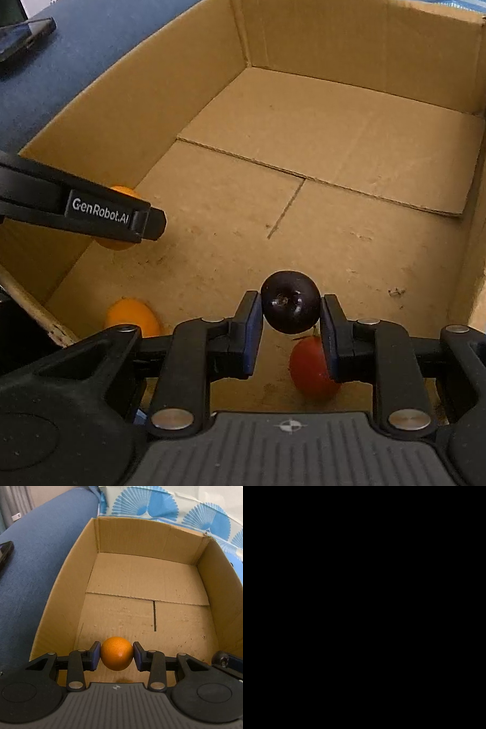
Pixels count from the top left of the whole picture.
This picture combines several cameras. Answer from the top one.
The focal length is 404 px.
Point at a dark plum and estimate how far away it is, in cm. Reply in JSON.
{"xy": [289, 301], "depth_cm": 13.3}
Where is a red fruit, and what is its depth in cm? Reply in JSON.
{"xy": [309, 367], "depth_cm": 20.2}
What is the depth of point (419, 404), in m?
0.061
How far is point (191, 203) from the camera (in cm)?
31.7
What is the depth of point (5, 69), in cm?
25.6
